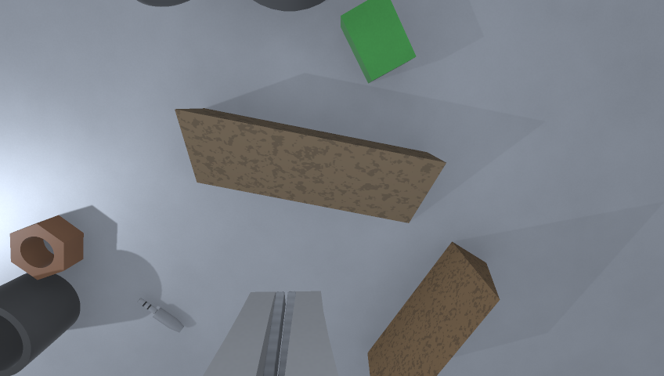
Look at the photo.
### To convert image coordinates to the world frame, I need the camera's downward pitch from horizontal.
77 degrees

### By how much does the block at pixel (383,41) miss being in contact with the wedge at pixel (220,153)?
3.2 cm

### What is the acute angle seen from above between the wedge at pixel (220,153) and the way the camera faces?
84 degrees

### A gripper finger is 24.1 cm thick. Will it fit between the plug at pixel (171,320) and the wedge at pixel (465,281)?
no

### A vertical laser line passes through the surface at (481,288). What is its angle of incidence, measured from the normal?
90 degrees

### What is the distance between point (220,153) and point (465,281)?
14.8 cm

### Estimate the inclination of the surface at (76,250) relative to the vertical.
0 degrees

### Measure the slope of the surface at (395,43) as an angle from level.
0 degrees

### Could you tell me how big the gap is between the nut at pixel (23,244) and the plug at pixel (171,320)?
4.4 cm

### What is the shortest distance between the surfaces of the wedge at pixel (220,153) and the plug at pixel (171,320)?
8.9 cm

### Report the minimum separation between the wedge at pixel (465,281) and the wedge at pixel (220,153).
3.0 cm

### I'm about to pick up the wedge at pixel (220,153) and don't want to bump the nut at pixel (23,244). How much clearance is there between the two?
8.3 cm

